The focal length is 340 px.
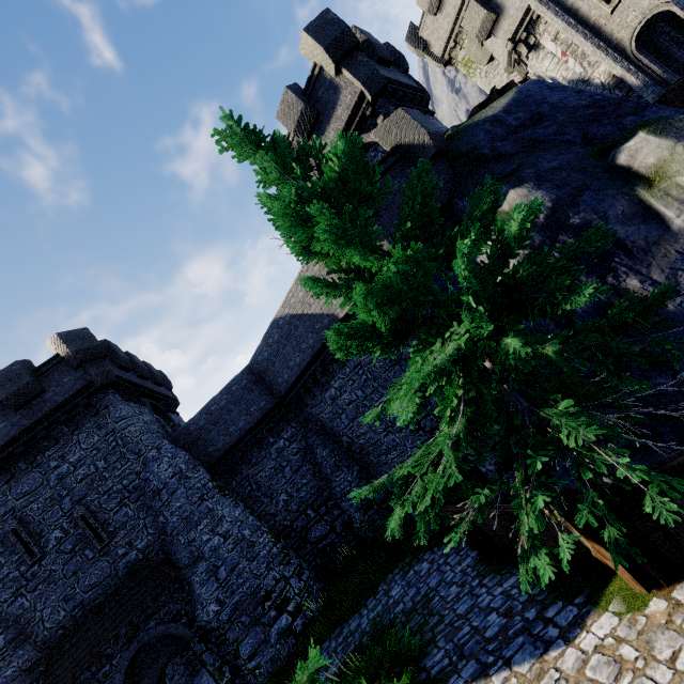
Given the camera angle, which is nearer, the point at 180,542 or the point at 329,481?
the point at 180,542

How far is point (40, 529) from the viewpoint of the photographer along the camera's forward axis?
47.6 ft

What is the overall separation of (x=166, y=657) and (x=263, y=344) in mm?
14048

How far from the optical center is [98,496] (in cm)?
1515

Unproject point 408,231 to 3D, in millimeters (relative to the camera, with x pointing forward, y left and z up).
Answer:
(6379, -1246, 2063)

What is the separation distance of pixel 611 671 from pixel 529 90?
14.7 m

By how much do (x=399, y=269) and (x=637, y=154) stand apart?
7864mm

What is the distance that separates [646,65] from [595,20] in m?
3.40

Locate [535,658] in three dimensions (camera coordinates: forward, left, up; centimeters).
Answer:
(450, -255, -417)

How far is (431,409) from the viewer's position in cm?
1335

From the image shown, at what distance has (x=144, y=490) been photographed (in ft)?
50.5

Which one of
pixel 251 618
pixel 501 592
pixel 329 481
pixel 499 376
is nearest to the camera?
pixel 499 376

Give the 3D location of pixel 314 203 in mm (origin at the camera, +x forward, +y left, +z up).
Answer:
(5473, 436, 2215)

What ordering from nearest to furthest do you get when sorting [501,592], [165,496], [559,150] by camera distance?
1. [501,592]
2. [559,150]
3. [165,496]

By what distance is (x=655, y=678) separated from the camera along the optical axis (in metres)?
3.34

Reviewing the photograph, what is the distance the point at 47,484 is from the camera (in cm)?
1502

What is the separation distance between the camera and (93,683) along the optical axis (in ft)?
43.8

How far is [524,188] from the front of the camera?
29.8 feet

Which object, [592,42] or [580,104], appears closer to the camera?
[580,104]

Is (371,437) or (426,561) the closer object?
(426,561)

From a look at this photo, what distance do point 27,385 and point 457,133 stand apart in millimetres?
20739

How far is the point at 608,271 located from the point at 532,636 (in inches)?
283

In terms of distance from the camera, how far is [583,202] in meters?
8.33
